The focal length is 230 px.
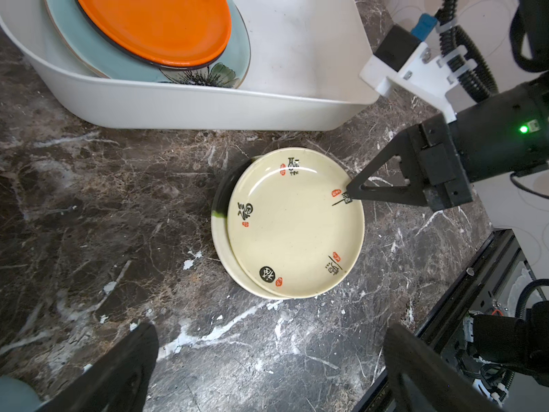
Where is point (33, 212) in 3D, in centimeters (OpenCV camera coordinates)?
(-19.3, 0.5, 18.0)

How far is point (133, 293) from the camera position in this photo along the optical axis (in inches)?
7.75

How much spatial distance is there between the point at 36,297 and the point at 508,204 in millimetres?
811

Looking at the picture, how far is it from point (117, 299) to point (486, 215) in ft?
2.229

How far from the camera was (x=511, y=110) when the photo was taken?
0.165m

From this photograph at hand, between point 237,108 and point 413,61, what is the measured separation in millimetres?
157

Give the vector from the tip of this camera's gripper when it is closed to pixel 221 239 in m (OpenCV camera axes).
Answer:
(-0.047, -0.022, 0.123)

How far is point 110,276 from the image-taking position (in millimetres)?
192

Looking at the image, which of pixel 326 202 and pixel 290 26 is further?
pixel 290 26

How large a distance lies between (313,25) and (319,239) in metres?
0.352

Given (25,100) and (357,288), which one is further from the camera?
(357,288)

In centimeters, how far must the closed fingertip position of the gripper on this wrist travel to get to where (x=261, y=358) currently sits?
16.6

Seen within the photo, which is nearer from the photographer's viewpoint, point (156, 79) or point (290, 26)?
point (156, 79)

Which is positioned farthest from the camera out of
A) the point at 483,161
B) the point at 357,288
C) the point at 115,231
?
the point at 357,288

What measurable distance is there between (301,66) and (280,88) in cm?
6.6

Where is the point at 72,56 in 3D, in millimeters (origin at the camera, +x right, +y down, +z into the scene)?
(-194, -134, 216)

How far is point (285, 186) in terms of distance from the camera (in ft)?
0.856

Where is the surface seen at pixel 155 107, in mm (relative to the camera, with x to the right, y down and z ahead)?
(-101, -78, 193)

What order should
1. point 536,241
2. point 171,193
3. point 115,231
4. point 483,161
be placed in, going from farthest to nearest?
point 536,241
point 171,193
point 115,231
point 483,161

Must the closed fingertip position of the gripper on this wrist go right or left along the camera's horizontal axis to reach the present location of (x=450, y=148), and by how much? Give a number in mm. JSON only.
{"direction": "right", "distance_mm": 129}

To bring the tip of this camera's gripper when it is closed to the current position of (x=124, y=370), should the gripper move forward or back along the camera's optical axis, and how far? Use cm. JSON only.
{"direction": "back", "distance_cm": 2.1}

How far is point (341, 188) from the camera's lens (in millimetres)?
269

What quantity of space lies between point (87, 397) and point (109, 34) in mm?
262

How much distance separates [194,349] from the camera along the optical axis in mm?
207

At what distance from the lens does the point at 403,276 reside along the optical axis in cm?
35.2

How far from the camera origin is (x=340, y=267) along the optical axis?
9.91 inches

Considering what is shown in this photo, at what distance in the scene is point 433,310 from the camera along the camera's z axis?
36.5 cm
